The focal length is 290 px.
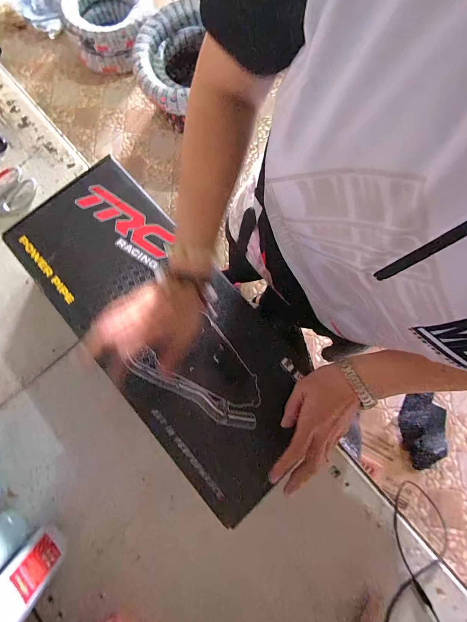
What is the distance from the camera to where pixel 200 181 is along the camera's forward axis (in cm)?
29.4

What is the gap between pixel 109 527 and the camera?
0.519 m

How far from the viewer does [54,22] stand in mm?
1362

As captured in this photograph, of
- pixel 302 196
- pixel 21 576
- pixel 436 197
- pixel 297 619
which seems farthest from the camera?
pixel 297 619

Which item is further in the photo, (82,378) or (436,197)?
(82,378)

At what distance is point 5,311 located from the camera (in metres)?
0.531

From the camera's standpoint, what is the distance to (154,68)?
1.129 metres

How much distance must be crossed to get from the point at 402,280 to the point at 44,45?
2.315 m

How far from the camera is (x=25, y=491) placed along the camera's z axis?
502 millimetres

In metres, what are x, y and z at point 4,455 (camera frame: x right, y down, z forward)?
(-0.404, 0.245, 0.500)

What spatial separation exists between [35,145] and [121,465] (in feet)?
2.265

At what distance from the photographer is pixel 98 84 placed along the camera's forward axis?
1.449 meters

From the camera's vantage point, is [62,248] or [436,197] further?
[62,248]

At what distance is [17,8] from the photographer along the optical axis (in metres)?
1.350

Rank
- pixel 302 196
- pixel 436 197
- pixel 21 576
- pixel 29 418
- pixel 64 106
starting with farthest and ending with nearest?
pixel 64 106 > pixel 29 418 > pixel 21 576 > pixel 302 196 > pixel 436 197

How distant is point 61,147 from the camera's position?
0.575 meters

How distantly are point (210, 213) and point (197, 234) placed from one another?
28 mm

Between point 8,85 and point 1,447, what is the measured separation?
79.7 cm

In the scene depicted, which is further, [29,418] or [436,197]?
[29,418]

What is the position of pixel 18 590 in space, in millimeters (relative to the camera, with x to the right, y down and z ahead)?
(-282, 353, 395)

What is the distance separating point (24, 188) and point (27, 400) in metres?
0.429

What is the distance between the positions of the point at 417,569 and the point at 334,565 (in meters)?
0.228

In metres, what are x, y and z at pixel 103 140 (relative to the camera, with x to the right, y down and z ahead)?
(-0.718, -0.944, 1.403)
